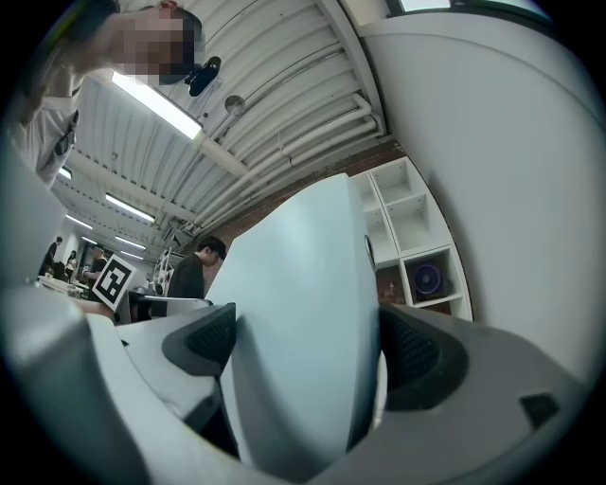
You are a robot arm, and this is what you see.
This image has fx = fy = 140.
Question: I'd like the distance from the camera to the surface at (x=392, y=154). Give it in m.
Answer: 1.273 m

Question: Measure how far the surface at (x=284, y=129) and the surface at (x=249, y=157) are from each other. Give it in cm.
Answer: 70.4 cm

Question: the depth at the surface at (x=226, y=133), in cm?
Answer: 153.2 cm

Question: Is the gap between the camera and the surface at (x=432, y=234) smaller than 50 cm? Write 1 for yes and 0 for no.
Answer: 0

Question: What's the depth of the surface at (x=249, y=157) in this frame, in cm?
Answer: 194.8 cm

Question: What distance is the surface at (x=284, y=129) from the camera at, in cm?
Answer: 159.8 cm

